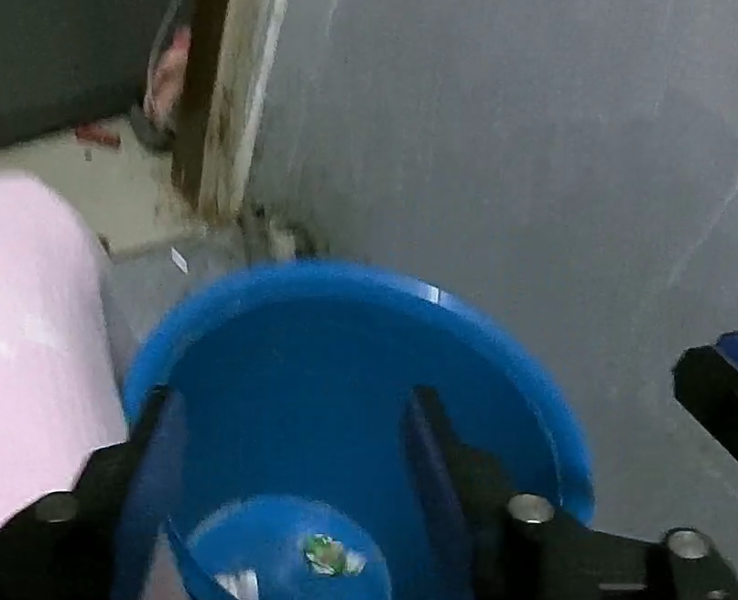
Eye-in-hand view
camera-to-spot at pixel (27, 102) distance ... 879mm
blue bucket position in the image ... (469, 354)
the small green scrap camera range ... 483mm
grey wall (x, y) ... (652, 6)
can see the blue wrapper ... no
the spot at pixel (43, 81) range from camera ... 874mm
